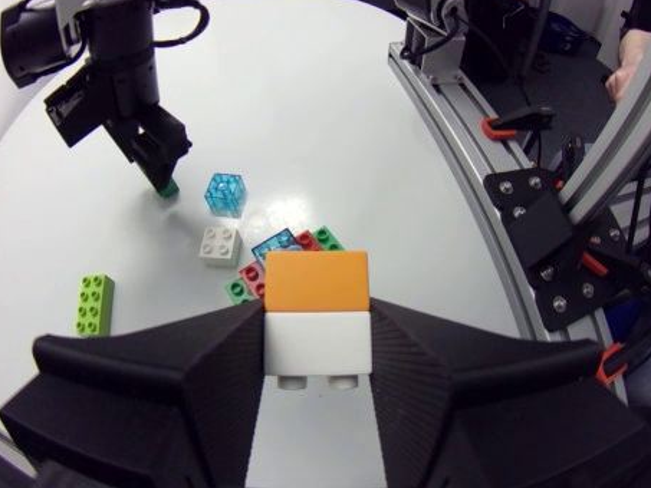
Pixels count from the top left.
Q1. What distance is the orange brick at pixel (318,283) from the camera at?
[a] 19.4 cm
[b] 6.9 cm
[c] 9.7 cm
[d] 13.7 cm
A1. [c] 9.7 cm

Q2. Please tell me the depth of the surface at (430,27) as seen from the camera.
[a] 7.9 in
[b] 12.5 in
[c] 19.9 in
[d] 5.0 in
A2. [b] 12.5 in

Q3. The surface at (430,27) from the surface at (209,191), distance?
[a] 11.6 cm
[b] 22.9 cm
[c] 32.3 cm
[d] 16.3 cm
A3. [c] 32.3 cm

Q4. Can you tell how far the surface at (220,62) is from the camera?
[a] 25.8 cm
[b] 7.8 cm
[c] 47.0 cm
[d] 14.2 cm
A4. [c] 47.0 cm

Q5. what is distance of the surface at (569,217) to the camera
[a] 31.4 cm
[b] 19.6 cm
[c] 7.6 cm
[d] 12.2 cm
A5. [b] 19.6 cm

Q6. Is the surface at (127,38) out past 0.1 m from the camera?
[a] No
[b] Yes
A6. [b] Yes

